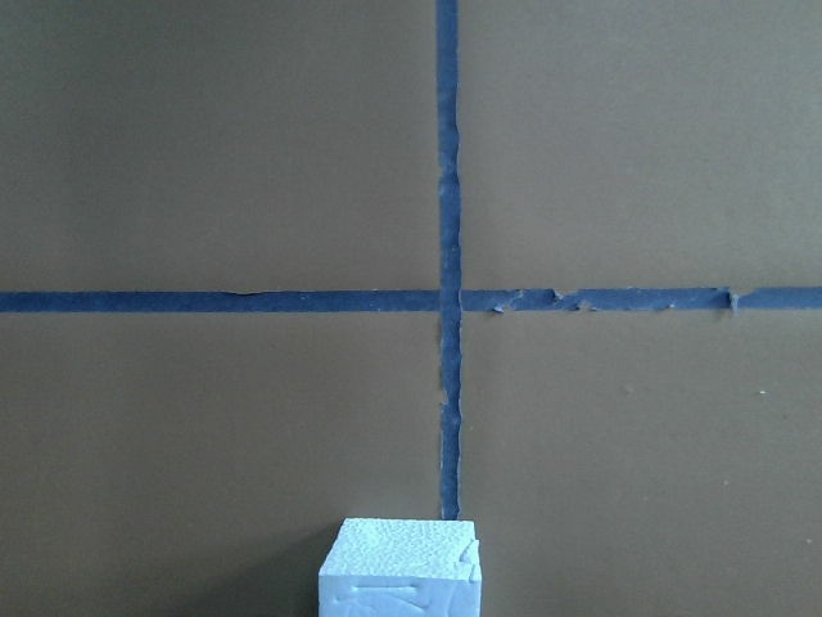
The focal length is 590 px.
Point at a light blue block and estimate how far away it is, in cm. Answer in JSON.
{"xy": [387, 568], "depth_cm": 22.1}
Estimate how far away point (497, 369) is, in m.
0.271
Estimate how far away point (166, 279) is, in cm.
27.9
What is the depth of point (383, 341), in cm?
27.4
